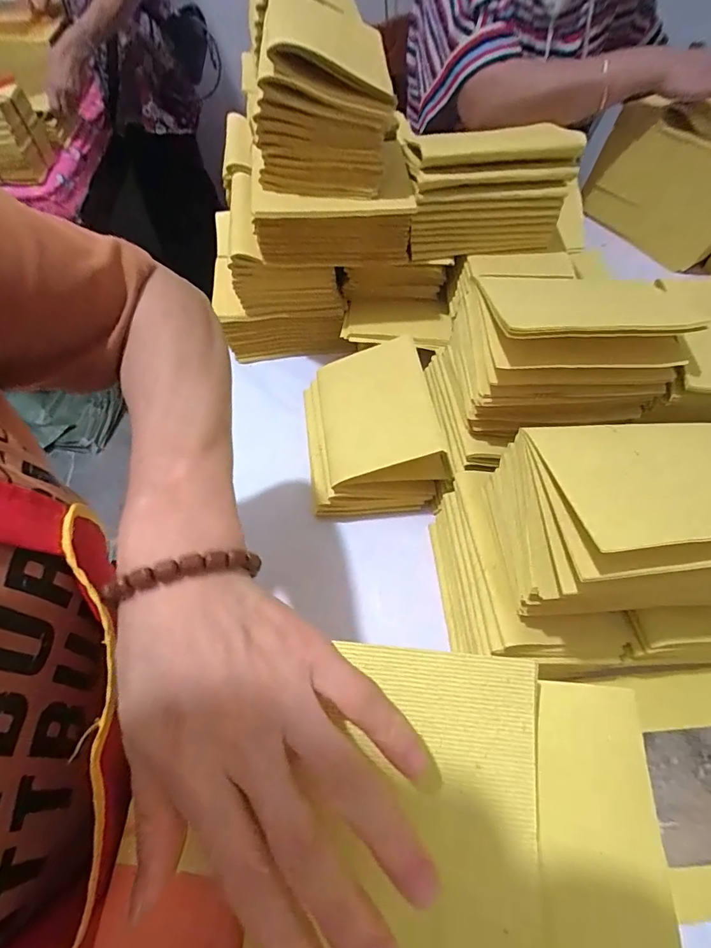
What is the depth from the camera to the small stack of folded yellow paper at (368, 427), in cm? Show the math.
Edges: (384, 341), (383, 515)
Actual size across the view ~ 18.8 cm
Size in the image = sqrt((384 - 383)**2 + (515 - 341)**2) = 174 px
Focal length ~ 470 px
Distance = focal length * actual size / size in the image = 470 * 18.8 / 174 = 50.8 cm
